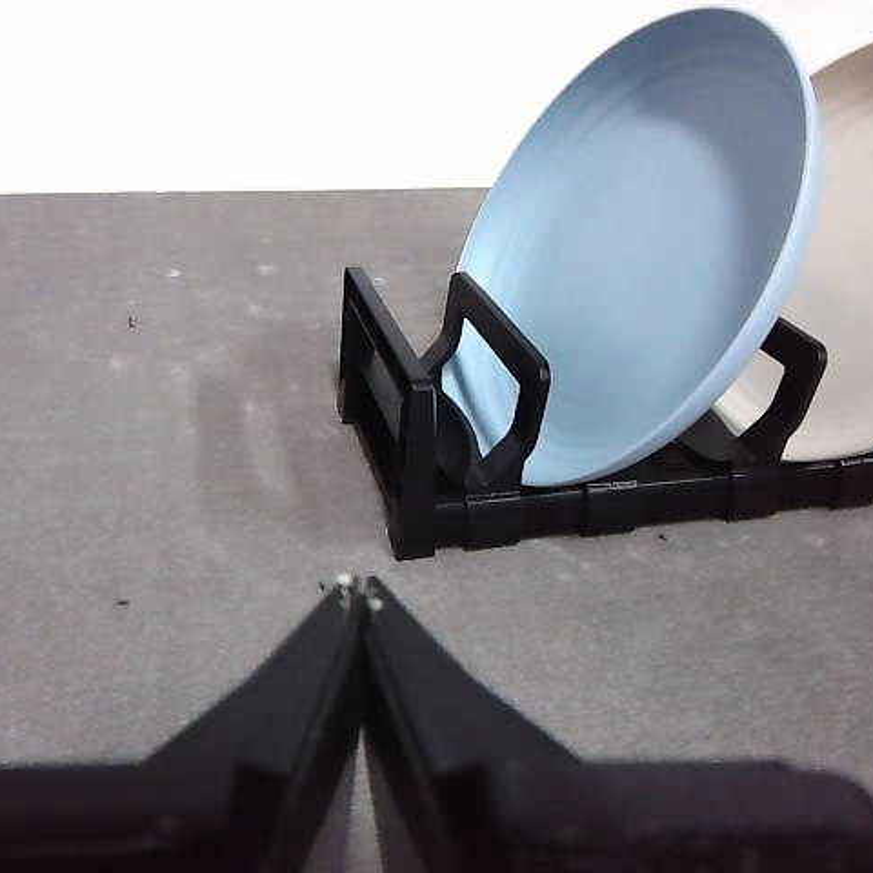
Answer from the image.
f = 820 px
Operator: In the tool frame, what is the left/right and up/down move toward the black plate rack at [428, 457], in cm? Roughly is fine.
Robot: 3 cm right, 4 cm down
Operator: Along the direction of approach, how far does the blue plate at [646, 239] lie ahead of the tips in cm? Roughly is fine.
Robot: approx. 24 cm
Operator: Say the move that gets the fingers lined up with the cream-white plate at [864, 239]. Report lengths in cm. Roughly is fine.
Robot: 23 cm right, 2 cm up
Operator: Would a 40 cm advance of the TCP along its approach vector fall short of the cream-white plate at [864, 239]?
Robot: no
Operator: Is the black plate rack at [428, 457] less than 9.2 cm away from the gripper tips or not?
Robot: no
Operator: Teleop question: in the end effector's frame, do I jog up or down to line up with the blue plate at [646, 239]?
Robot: up
